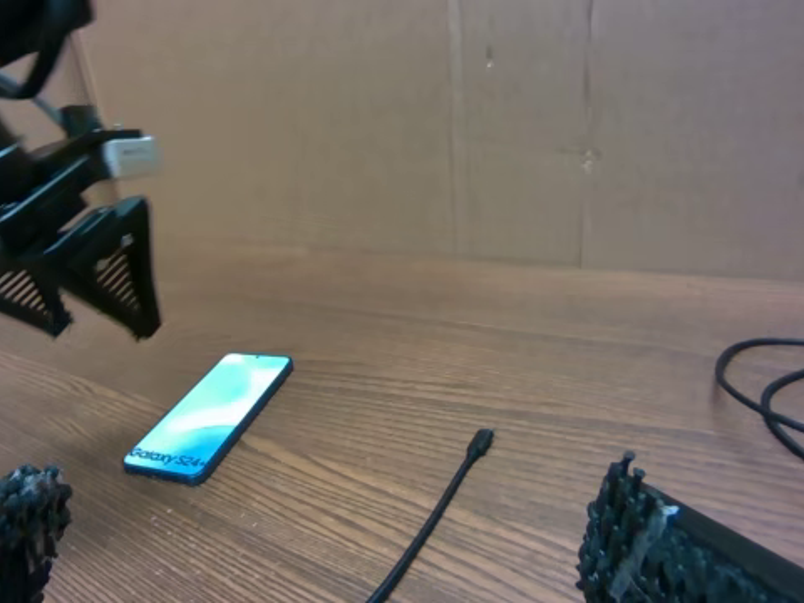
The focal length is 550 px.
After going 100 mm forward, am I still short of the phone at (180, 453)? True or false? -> true
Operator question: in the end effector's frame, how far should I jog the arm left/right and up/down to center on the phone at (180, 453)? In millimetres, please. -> left: 116 mm; down: 200 mm
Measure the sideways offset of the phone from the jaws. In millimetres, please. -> left: 116 mm
